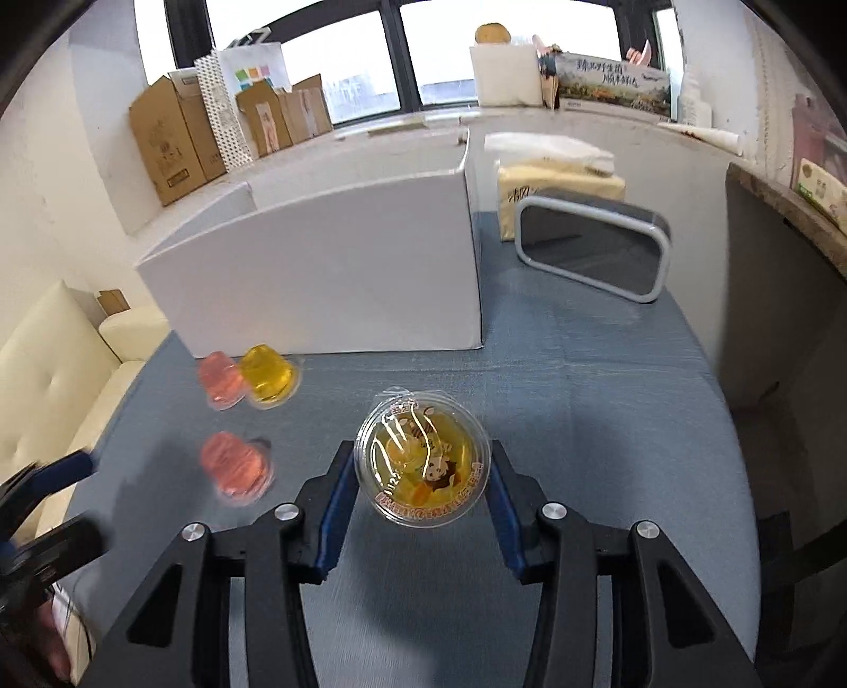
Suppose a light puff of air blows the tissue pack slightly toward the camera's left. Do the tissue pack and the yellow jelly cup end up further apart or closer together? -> closer together
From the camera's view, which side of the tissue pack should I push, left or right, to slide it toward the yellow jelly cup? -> right
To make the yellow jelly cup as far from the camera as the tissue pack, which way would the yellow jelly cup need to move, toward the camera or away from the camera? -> away from the camera
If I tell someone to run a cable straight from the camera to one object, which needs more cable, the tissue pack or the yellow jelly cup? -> the tissue pack
